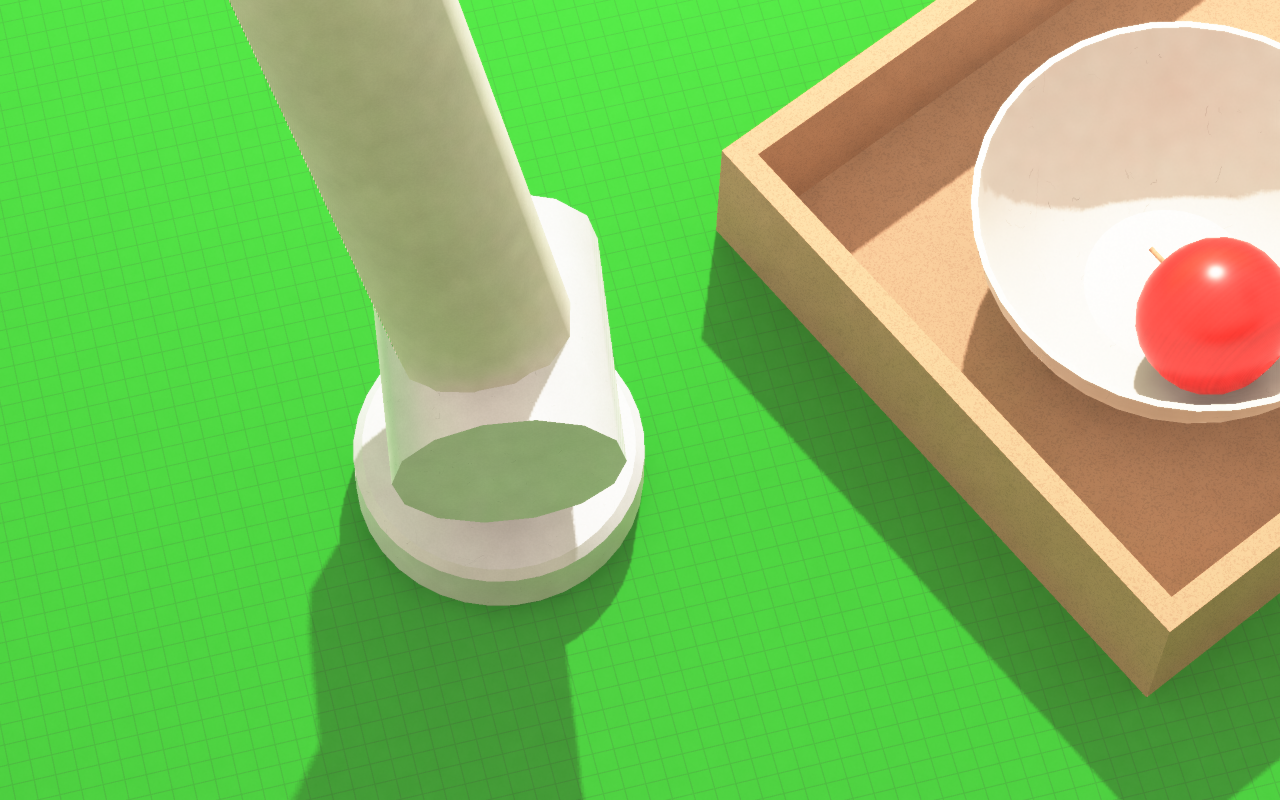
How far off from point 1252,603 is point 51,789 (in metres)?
0.53

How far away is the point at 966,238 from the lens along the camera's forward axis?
1.86 meters

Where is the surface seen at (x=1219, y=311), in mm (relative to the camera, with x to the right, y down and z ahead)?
(256, -39, 1765)

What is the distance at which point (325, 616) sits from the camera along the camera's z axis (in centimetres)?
177.6

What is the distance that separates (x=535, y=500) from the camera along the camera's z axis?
1.71m

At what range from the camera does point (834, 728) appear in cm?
175.7

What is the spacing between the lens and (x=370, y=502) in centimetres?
176.5

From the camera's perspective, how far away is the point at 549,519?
176.0 cm

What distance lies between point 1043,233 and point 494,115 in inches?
16.42

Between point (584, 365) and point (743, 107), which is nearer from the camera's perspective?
point (584, 365)

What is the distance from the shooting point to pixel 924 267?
1855 millimetres

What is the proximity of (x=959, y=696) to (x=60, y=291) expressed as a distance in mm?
455

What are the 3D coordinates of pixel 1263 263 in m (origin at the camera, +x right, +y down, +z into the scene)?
(0.278, -0.061, 1.781)

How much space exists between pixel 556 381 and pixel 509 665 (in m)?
0.17

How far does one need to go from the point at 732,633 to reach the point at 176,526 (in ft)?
0.83

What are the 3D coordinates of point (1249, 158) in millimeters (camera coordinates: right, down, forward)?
(284, -113, 1860)

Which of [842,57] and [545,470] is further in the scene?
[842,57]

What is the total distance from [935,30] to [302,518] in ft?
1.20

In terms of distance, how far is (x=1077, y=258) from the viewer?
1.85 m

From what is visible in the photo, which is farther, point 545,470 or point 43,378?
point 43,378

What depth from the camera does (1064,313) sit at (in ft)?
6.03
